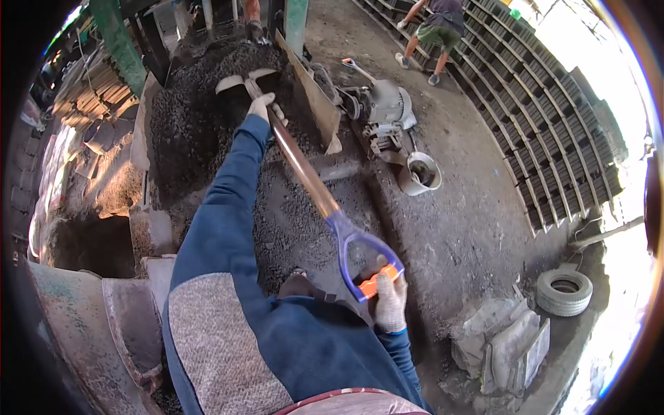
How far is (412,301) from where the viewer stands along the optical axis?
1187 mm

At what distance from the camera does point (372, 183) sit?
4.593 ft

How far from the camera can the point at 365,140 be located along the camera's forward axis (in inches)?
51.19

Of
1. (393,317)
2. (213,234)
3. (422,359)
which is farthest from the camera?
(422,359)

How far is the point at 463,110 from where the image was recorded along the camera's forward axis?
176.0 centimetres

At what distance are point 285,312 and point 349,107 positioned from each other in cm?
116.6

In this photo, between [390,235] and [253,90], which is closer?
[253,90]

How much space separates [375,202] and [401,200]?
7.64 inches

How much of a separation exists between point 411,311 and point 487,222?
0.96 metres

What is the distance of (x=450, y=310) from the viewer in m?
1.09

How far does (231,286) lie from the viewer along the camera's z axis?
171 millimetres

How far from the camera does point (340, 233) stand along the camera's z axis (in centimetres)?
40.2

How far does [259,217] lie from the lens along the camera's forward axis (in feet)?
4.28

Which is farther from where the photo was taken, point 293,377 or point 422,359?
point 422,359

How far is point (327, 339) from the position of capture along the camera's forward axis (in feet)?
0.72

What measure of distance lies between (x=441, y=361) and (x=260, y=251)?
144.1 centimetres

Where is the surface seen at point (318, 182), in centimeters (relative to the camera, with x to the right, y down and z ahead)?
(-3.6, -4.4, 44.0)

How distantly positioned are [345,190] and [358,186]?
10.0 cm

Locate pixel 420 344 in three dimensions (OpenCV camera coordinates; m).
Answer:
(0.571, 0.955, 1.127)

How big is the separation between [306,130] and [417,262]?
1.01 metres

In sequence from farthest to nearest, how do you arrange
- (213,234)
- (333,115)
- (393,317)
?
(333,115), (393,317), (213,234)

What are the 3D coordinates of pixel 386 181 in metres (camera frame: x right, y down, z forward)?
(0.321, -0.138, 1.332)

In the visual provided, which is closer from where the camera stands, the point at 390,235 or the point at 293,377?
the point at 293,377
